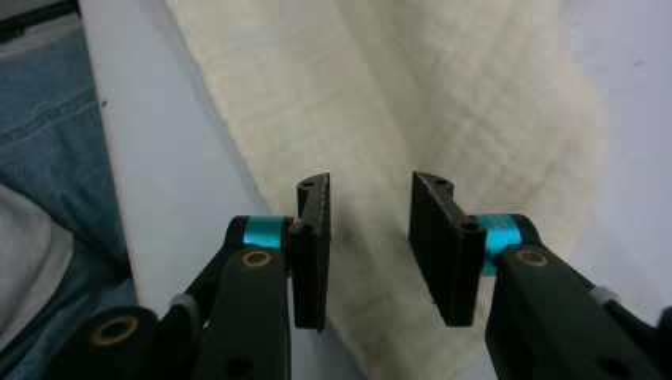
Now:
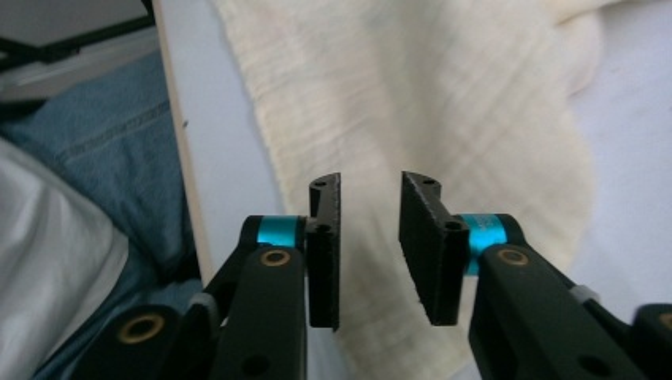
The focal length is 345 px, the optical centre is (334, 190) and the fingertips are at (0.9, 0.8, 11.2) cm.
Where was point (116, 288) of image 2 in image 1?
[61, 289]
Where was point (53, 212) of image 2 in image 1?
out of view
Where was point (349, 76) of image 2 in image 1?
[314, 39]
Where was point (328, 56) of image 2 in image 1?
[287, 16]
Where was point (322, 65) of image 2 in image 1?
[281, 26]
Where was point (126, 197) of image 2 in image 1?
[66, 189]
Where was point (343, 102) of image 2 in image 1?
[310, 68]
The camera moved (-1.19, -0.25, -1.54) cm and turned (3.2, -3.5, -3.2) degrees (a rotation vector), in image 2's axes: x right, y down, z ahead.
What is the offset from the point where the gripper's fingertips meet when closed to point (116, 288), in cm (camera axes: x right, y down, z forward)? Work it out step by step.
Same point in image 1: (61, 289)
Lens distortion: small
Without the rotation = (61, 289) rotated by (-3.2, 3.5, 3.2) degrees = (84, 291)
Disparity in x = 84 - 116 = -32 px
Pixels from centre = 84 - 334 = -250 px
Depth = (focal length * move right - pixels from centre * move ahead) / disparity = (345 * (-1.19) - (-250) * (-1.54)) / (-32) = (-410.55 - 385) / (-32) = -795.55 / (-32) = 24.9 cm
Right of the camera ~ -15.9 cm
Down from the camera ~ 7.2 cm
From the fingertips = (right, down, depth) - fingertips = (-15.9, 7.2, 24.9) - (0.9, 0.8, 11.2) = (-16.8, 6.4, 13.7) cm
Between the fingers? no
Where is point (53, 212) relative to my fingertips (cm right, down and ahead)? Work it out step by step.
Same point in image 1: out of view, so can't triangulate
Estimated depth ~ 23.0 cm
Right of the camera ~ -19.0 cm
Down from the camera ~ 1.5 cm
From the fingertips = (right, down, depth) - fingertips = (-19.0, 1.5, 23.0) - (0.9, 0.8, 11.2) = (-19.9, 0.7, 11.8) cm
Between the fingers? no
